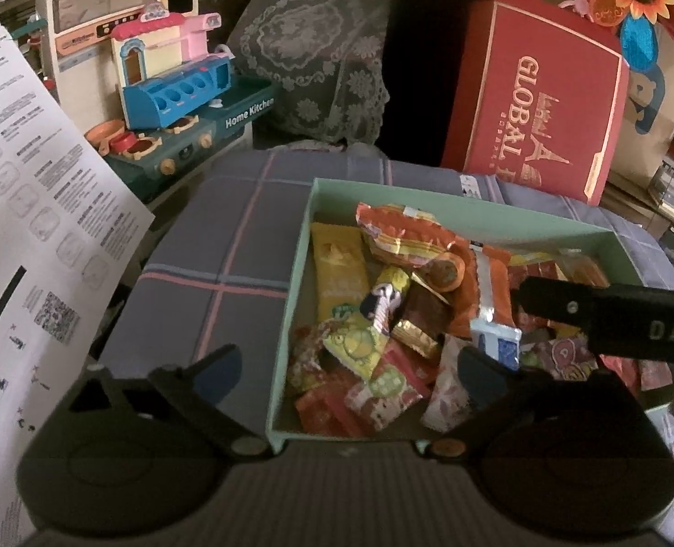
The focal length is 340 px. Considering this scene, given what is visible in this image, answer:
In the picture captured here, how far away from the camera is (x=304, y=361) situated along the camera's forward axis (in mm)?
232

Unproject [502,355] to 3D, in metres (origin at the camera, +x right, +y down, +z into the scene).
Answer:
(0.125, 0.063, 0.230)

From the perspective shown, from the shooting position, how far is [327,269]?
0.979ft

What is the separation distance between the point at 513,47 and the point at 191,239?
1.902 feet

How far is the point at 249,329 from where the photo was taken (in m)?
0.272

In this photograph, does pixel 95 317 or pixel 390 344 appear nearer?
pixel 390 344

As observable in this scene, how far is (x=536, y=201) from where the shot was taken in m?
0.445

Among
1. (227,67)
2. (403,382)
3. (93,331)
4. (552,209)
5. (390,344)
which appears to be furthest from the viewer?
(227,67)

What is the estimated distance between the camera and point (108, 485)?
0.136 feet

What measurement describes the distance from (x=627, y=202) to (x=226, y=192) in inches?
32.06

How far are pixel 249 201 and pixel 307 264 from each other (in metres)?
0.130

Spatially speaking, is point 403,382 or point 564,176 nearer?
point 403,382

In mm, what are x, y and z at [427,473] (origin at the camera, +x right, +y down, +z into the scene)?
(16, 36, 52)

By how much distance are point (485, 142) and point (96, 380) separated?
1.997 ft

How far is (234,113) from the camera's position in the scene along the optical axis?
0.669m

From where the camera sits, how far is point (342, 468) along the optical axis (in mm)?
54

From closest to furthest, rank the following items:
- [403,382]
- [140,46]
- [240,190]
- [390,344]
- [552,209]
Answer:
[403,382] → [390,344] → [240,190] → [552,209] → [140,46]

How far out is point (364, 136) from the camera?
848 mm

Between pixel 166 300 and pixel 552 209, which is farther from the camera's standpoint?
pixel 552 209

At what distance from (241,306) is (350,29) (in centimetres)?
79.1

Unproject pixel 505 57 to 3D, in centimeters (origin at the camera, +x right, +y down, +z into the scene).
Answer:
(28.4, -36.8, 43.8)

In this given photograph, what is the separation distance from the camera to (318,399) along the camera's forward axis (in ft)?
0.701

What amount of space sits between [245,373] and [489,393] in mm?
190
